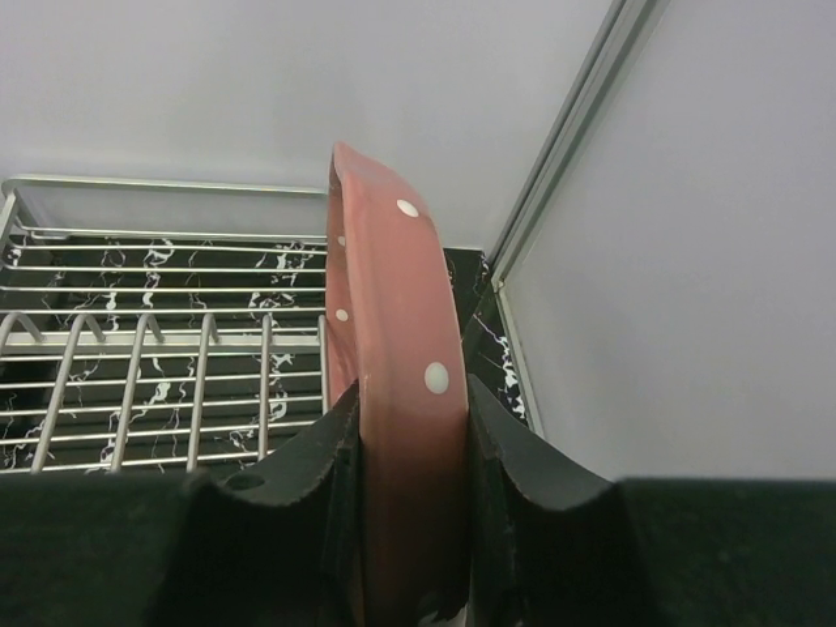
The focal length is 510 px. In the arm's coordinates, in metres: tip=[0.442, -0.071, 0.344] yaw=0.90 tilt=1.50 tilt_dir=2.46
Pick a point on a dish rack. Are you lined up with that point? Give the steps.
Dish rack: at (161, 352)
Spot straight below the gripper: (417, 385)
Offset right in the picture ≈ -0.187 m
Offset up in the picture ≈ 0.191 m
Picture right, in the arm's axes = (cos(yaw), sin(yaw)) = (cos(0.90), sin(0.90)) = (0.622, 0.783)
Picture up, in the arm's axes = (-sin(yaw), cos(yaw)) = (-0.783, 0.622)
Move = offset right × picture right + offset up × picture up = -0.187 × (0.622, 0.783) + 0.191 × (-0.783, 0.622) = (-0.266, -0.028) m
Target = tip + move = (0.442, -0.071) + (-0.266, -0.028) = (0.176, -0.099) m
Distance to move = √((-0.266)² + (-0.028)²) = 0.267 m
Lined up (within 0.02 m)? 0.267 ≥ 0.02, so no
